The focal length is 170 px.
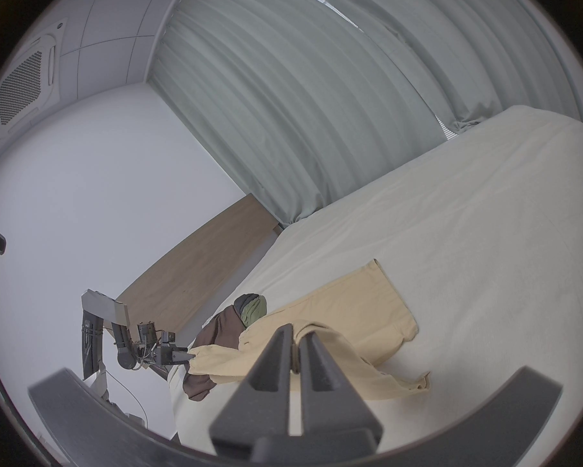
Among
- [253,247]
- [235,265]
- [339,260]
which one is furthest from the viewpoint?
[253,247]

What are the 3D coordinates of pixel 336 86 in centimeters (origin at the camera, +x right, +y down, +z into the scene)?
(25.6, -85.0, 76.3)

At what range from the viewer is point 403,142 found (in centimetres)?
79.6

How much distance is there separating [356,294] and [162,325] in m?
1.048

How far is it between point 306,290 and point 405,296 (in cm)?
30.9

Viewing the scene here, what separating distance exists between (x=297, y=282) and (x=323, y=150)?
2.905 feet

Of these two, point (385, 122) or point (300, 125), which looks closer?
point (385, 122)

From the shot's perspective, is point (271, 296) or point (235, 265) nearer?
point (271, 296)

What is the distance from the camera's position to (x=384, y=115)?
75.6 cm

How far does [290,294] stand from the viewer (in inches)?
22.01

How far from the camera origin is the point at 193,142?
1377 millimetres

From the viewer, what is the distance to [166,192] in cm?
108.0

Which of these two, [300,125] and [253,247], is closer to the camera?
[300,125]

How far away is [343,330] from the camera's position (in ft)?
0.935

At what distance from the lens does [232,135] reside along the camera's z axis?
1257 mm

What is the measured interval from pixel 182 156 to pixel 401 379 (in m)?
1.806

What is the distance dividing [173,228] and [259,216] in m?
0.720

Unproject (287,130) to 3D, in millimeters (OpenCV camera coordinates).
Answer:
(-29, -726, 1078)

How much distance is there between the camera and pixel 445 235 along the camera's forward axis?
284 mm

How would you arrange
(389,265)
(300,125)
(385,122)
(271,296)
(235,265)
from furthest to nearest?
(235,265) → (300,125) → (385,122) → (271,296) → (389,265)

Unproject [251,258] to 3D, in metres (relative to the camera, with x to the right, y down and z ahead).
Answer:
(-0.312, 0.193, 1.280)

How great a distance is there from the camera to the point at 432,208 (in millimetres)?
379

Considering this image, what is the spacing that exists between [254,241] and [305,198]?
0.543m
